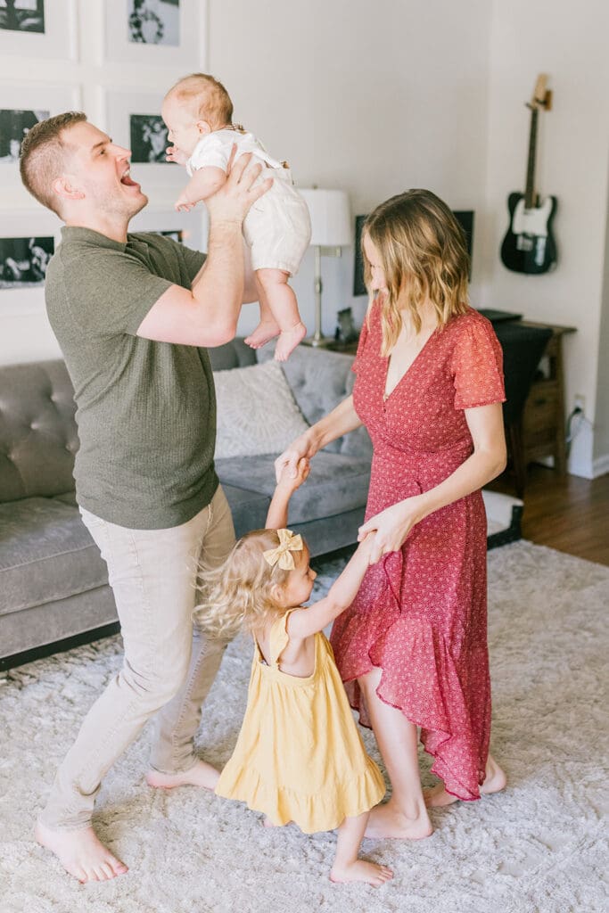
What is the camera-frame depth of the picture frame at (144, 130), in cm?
388.5
